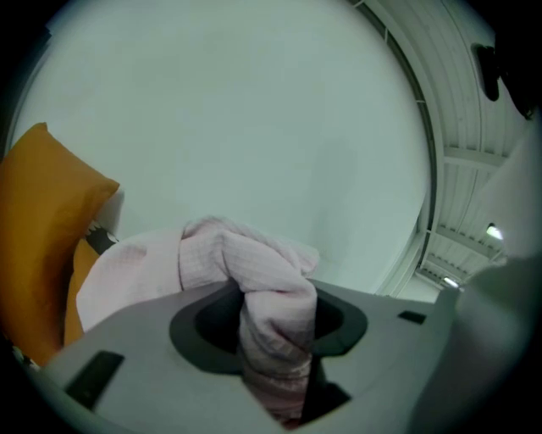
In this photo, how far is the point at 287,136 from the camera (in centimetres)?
30.1

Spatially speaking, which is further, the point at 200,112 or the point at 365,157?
the point at 365,157

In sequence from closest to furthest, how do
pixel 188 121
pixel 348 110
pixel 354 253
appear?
pixel 188 121 < pixel 348 110 < pixel 354 253

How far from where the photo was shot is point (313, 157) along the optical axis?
1.122 feet

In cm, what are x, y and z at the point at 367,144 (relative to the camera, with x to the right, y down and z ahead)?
(39.1, -29.5, 40.5)

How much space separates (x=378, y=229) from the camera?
59.6 cm

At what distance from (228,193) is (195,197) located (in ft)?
0.26

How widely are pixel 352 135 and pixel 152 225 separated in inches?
26.60

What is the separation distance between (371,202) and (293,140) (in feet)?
1.53

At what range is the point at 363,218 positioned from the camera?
0.51 metres

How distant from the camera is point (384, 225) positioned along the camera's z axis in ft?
2.02

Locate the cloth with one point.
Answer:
(253,272)

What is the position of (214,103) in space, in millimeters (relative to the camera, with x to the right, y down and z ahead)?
(-129, -261, 222)

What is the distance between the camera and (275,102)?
0.868ft

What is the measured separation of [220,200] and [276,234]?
0.589 feet

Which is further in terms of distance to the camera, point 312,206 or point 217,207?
point 312,206

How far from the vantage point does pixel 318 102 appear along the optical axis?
0.30 meters

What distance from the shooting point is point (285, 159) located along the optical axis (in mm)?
317
